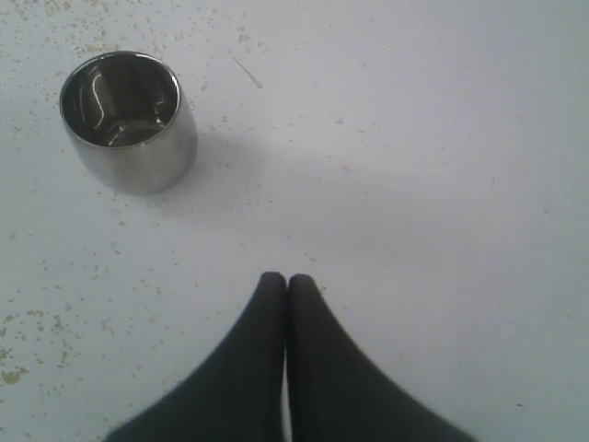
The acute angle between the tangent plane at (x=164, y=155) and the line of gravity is 1°.
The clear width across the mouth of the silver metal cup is 6.7 cm.
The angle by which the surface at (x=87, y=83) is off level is 75°.
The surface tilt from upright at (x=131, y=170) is 0°.
